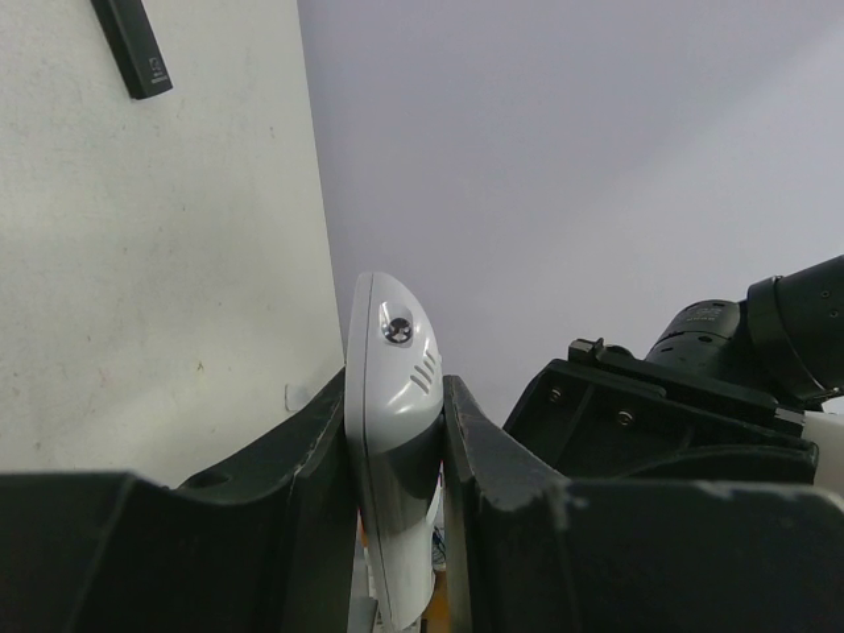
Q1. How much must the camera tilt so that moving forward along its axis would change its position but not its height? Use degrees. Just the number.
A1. 5

